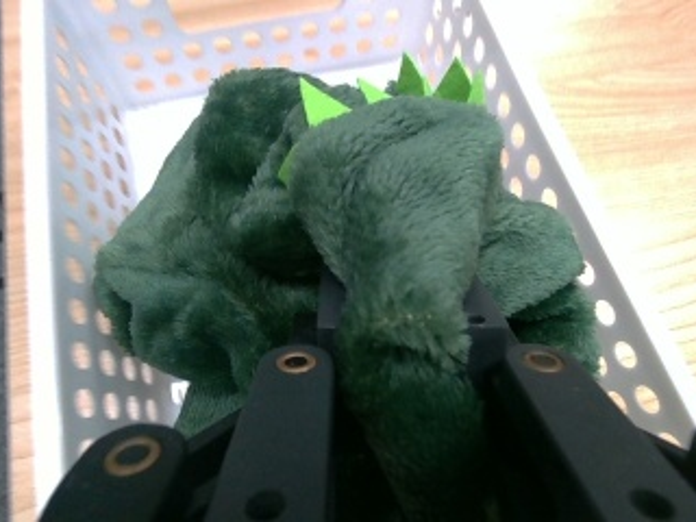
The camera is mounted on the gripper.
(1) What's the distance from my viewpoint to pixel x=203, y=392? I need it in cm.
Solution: About 13.1 centimeters from the camera.
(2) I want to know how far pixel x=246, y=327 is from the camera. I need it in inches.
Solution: About 4.3 inches.
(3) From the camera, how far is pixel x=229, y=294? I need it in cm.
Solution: Around 11.3 centimeters.
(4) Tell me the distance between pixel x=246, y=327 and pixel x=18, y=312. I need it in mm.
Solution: Around 154 millimeters, point to point.
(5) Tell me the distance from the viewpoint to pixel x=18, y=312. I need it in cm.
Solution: I'd estimate 20.4 centimeters.
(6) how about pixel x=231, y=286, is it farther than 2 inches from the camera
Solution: yes
